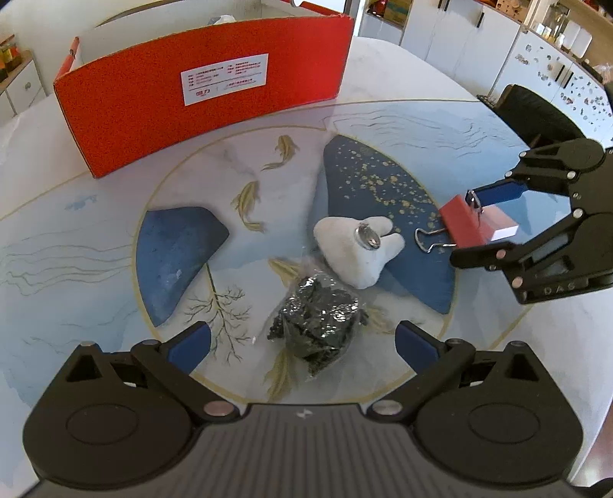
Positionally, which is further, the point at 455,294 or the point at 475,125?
the point at 475,125

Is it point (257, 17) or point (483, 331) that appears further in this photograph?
point (257, 17)

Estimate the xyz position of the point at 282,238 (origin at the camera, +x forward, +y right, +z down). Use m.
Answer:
(0.202, -0.014, -0.012)

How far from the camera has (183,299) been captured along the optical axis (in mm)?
171

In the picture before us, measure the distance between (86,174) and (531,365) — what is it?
1.121ft

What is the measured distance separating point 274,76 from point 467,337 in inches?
11.06

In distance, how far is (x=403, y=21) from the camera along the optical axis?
179.3 cm

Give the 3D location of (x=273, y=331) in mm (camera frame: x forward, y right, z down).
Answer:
(150, -16, 41)

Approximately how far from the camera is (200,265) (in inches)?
7.26

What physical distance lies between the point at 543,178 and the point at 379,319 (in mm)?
172

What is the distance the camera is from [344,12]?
224.4 centimetres

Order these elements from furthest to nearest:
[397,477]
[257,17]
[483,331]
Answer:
1. [257,17]
2. [483,331]
3. [397,477]

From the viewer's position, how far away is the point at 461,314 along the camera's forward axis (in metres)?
0.19

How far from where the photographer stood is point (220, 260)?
0.616ft

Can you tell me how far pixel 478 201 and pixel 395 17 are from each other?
2.78m

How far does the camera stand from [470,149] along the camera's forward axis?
0.987 feet

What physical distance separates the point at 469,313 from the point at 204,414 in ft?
0.65

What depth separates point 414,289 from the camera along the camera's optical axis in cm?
19.2

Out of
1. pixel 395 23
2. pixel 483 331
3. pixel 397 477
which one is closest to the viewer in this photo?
pixel 397 477

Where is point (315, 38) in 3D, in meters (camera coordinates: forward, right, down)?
(0.218, 0.012, -0.208)

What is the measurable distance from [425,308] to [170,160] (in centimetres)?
24.4

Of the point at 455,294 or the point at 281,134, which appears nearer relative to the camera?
the point at 455,294

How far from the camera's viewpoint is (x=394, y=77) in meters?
0.38
